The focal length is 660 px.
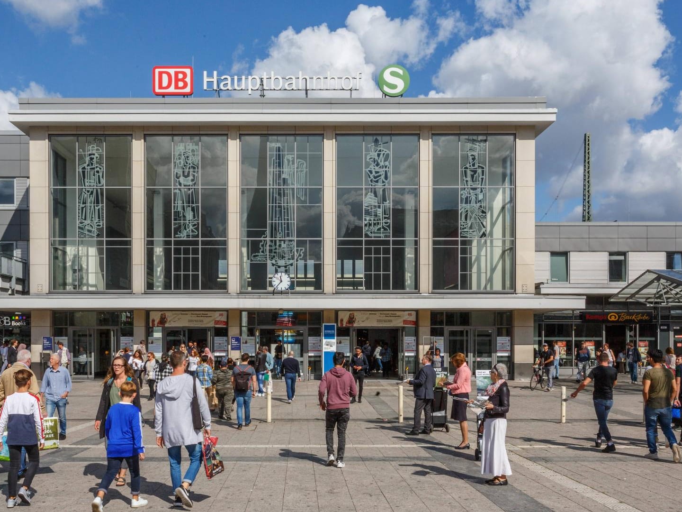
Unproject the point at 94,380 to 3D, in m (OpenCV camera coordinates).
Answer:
(-10.94, 5.52, 28.78)

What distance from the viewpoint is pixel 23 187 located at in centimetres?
3367

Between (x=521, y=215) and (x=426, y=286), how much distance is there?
5.27 meters

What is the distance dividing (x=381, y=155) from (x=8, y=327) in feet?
66.3

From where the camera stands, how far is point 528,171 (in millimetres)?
29376

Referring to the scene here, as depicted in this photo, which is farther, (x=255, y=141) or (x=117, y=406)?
(x=255, y=141)

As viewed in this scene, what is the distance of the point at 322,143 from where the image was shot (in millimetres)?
29303

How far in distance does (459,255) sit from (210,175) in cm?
1159

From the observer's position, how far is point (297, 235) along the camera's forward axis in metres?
29.0

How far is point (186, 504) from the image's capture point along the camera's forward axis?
7.83m

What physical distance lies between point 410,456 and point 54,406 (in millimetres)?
7351

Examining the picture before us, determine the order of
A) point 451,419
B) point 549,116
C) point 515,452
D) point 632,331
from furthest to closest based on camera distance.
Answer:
point 632,331
point 549,116
point 451,419
point 515,452

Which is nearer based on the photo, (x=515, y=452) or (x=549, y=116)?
(x=515, y=452)

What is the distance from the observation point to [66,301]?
27485mm

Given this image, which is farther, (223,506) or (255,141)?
(255,141)

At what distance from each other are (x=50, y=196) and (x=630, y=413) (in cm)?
2396

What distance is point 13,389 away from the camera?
32.1 ft

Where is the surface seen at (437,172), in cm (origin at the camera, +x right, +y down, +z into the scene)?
(427, -370, 2940)

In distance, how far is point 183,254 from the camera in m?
28.8

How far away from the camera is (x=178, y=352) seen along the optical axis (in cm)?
820

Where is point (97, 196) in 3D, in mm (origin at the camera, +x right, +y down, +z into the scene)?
(-10793, -2615, 28679)

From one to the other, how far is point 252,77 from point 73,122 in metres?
8.15

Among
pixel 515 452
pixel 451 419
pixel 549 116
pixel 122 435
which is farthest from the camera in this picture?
pixel 549 116
